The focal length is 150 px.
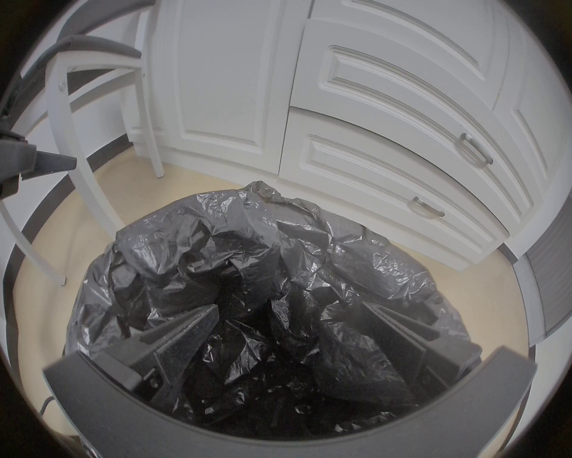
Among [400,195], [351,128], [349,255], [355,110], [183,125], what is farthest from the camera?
[183,125]

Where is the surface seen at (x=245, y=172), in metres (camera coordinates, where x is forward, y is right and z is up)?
(0.442, -0.124, 0.171)

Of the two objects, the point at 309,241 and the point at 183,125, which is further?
the point at 183,125

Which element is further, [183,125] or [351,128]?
[183,125]

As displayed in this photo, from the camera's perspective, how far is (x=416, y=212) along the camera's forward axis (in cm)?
33.5

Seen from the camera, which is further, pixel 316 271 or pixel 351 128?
pixel 351 128

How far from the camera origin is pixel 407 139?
0.228 m

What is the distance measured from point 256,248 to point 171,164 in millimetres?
694

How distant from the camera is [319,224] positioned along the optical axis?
0.095m

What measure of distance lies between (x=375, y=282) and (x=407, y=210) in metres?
0.382

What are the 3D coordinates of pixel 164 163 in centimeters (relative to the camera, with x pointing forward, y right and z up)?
(51.7, -51.8, 27.8)

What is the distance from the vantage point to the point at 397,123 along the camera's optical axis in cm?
21.7

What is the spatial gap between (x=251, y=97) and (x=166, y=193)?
38.8cm

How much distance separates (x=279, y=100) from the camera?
10.49 inches

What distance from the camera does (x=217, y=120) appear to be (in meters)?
0.335

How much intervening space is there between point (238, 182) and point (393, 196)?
45.5cm

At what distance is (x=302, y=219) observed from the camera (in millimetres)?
95

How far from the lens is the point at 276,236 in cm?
8.2

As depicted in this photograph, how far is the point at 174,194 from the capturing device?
42.3 centimetres

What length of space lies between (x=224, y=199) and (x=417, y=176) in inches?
15.68

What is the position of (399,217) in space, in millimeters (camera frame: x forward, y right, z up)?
(367, 313, 31)

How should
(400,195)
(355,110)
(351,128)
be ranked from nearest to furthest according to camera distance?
(355,110)
(351,128)
(400,195)

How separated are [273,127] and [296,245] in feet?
1.089
